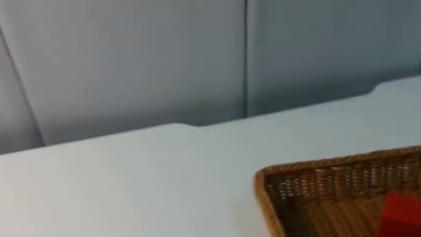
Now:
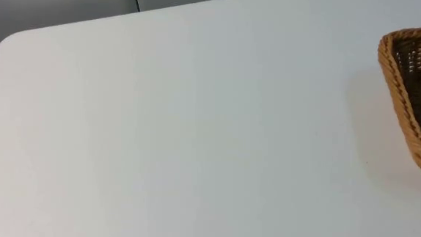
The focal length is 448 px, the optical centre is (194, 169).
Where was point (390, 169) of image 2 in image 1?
out of view
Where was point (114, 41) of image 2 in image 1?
[15, 178]
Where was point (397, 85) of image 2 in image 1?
[271, 216]
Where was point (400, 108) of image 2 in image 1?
[274, 236]
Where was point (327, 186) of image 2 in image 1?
out of view
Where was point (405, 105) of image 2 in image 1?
[279, 234]
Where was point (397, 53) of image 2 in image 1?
[270, 186]
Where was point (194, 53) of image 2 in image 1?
[95, 187]
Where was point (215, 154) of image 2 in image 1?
out of view
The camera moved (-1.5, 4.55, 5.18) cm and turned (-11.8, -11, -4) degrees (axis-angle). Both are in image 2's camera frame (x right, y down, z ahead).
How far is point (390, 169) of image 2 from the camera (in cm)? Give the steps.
Match in image 1: out of view, so can't triangulate
Depth ≈ 47.8 cm
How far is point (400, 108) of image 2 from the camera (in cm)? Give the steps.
Match in image 1: (274, 236)
Lens distortion: small
Without the rotation = (274, 236) rotated by (11.8, 11, 4) degrees = (364, 153)
Parallax in y = 153 - 108 = 45 px
Pixels from centre = 153 - 169 = -16 px
Depth = (focal length * move down - pixels from centre * move ahead) / parallax = (448 * 4.55 - (-16) * 5.18) / 45 = (2038.4 - (-82.88)) / 45 = 2121.28 / 45 = 47.1 cm
